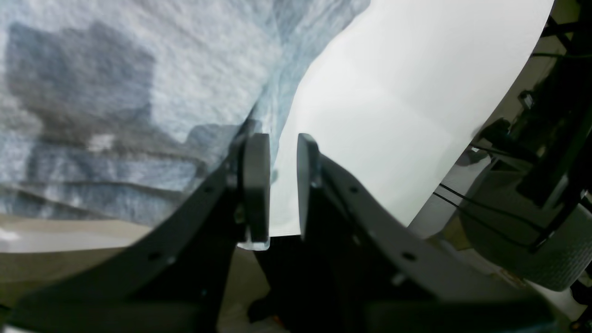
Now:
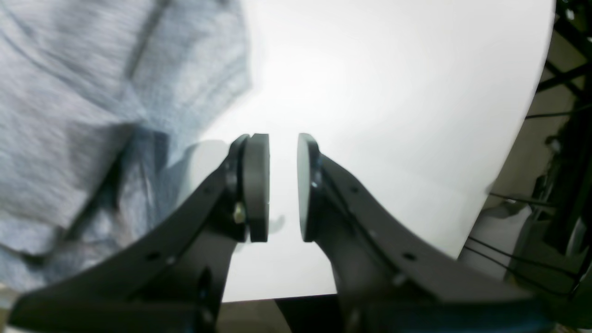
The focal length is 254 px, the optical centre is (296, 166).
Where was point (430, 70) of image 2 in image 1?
out of view
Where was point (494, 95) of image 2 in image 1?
[518, 15]
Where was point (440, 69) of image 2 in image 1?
out of view
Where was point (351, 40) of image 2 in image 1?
out of view
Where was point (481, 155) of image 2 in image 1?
[480, 92]
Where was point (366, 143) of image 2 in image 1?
[358, 53]
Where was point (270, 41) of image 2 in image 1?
out of view
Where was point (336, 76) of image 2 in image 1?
out of view
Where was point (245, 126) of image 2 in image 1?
out of view
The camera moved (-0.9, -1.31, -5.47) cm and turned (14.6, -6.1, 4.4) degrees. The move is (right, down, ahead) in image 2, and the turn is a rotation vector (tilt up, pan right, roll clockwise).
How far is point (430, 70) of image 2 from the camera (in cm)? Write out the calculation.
In image 1: out of view, so can't triangulate
Depth: about 23.7 cm
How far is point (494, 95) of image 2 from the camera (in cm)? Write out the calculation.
In image 1: (518, 15)
Lens distortion: small
With the camera's turn undone = (518, 15) rotated by (-14.6, 6.1, -4.4) degrees = (529, 66)
Parallax in x = 529 - 494 = 35 px
Pixels from centre = 529 - 296 = 233 px
Depth = (focal length * move right - pixels from centre * move ahead) / parallax = (254 * (-0.9) - 233 * (-5.47)) / 35 = (-228.6 - (-1274.51)) / 35 = 1045.91 / 35 = 29.9 cm
